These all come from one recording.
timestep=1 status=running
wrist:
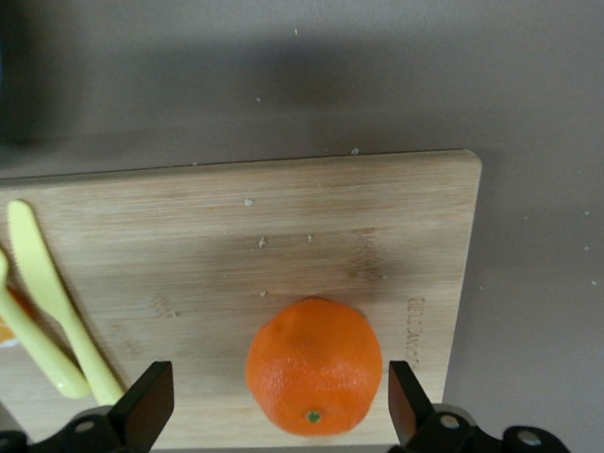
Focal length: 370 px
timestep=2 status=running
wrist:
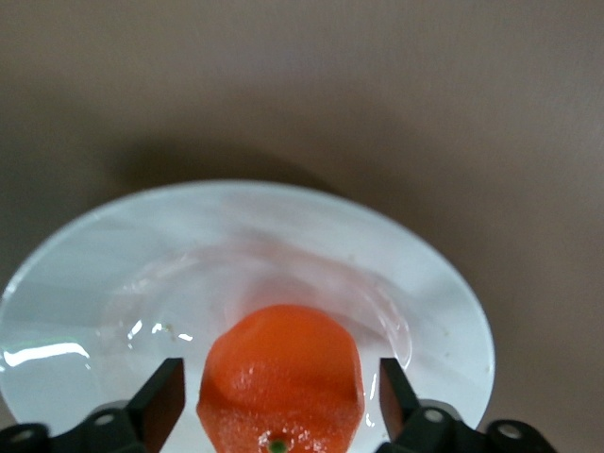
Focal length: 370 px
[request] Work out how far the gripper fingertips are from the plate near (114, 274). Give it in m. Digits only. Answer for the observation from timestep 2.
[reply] 0.084
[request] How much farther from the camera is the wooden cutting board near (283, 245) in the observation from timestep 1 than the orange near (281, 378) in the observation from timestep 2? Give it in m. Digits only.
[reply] 0.063
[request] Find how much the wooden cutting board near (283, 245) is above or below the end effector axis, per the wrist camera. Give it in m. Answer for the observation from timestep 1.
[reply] up 0.051
